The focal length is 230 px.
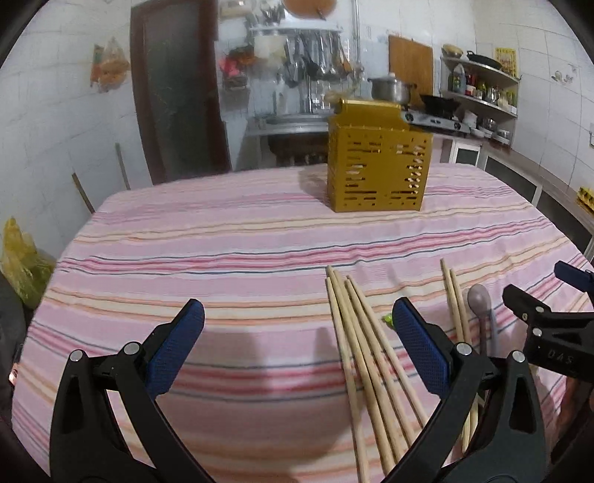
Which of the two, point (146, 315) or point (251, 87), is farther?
point (251, 87)

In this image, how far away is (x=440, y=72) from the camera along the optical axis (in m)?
1.280

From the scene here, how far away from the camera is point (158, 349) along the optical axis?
0.063 meters

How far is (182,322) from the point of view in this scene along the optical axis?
0.276 feet

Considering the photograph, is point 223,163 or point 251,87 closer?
point 251,87

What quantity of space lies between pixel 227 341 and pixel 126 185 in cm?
184.4

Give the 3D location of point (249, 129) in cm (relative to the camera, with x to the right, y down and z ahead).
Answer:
(-21.7, -48.5, 95.0)

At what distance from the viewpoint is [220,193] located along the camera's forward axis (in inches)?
15.59

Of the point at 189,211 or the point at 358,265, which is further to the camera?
the point at 189,211

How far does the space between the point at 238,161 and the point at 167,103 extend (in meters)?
0.697

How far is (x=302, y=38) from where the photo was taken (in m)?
1.051

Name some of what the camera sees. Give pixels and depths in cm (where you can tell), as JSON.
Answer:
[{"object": "pink striped tablecloth", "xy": [223, 253], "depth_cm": 26.7}, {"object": "mauve spoon", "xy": [481, 301], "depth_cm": 17.4}, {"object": "yellow bag", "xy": [22, 260]}, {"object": "gold slotted utensil holder", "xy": [379, 164], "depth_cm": 29.9}, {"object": "hanging-utensil rack", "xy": [308, 56], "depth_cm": 112.2}, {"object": "dark door", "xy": [175, 89], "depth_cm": 116.2}]

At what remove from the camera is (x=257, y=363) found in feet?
0.527

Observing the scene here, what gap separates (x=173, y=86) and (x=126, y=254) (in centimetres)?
149.3

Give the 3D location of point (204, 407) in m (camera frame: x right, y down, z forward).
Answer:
(-0.069, 0.127, 0.126)

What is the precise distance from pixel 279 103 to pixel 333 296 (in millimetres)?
1433

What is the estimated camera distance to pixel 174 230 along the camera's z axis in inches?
12.03

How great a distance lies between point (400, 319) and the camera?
0.317ft
